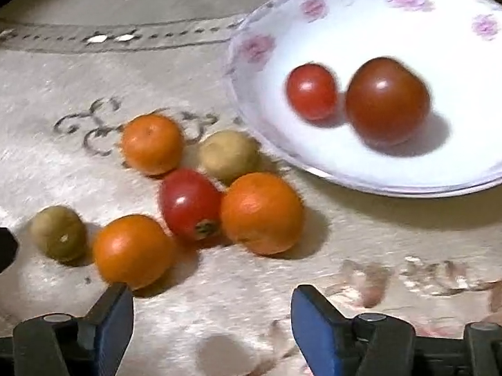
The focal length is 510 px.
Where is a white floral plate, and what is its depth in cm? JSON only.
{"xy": [493, 79], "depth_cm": 25.4}
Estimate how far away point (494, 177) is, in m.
0.186
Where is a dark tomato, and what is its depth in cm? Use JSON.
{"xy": [385, 97], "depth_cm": 21.5}
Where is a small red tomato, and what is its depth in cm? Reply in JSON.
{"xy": [189, 200], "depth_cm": 21.5}
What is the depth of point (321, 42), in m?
0.296
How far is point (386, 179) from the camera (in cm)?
22.7
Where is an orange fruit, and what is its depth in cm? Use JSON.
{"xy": [263, 209], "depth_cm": 20.0}
